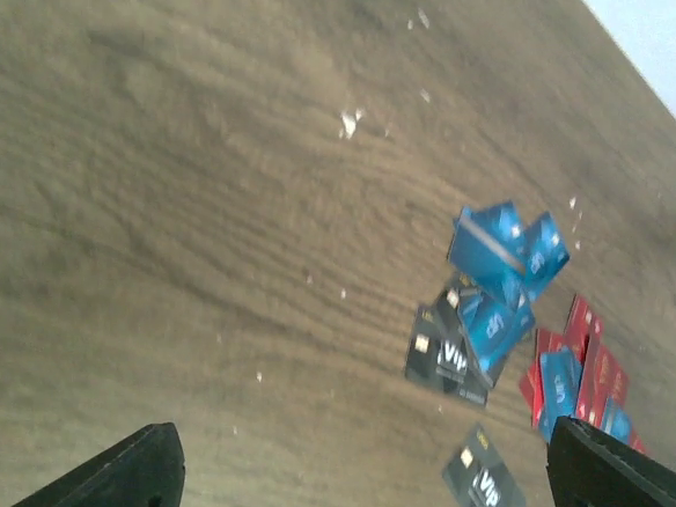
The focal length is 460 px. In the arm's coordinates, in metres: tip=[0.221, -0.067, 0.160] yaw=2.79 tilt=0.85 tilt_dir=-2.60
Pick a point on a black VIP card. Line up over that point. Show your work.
Black VIP card: at (478, 479)
Where the gripper would land: (183, 403)
Gap right in the picture ≈ 0.211 m
Gap up in the picture ≈ -0.065 m
Picture right, in the arm's axes = (cos(yaw), sin(yaw)) = (cos(2.79), sin(2.79)) = (-0.939, 0.344)
Picture up, in the arm's axes = (-sin(yaw), cos(yaw)) = (-0.344, -0.939)
Move = gap right · picture right + gap up · picture up = 0.211 · (-0.939, 0.344) + (-0.065) · (-0.344, -0.939) = (-0.176, 0.134) m
New position = tip + move = (0.221, -0.067) + (-0.176, 0.134) = (0.045, 0.067) m
Length of the move = √((-0.176)² + 0.134²) = 0.221 m
Lined up to begin with (within 0.02 m)? 0.221 ≥ 0.02, so no
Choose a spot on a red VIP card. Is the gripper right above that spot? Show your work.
Red VIP card: at (583, 323)
Where the gripper would land: (183, 403)
Gap right in the picture ≈ 0.371 m
Gap up in the picture ≈ 0.056 m
Picture right, in the arm's axes = (cos(yaw), sin(yaw)) = (cos(2.79), sin(2.79)) = (-0.939, 0.344)
Picture up, in the arm's axes = (-sin(yaw), cos(yaw)) = (-0.344, -0.939)
Move = gap right · picture right + gap up · picture up = 0.371 · (-0.939, 0.344) + 0.056 · (-0.344, -0.939) = (-0.368, 0.075) m
New position = tip + move = (0.221, -0.067) + (-0.368, 0.075) = (-0.147, 0.008) m
Length of the move = √((-0.368)² + 0.075²) = 0.376 m
Lined up (within 0.02 m)? 0.376 ≥ 0.02, so no
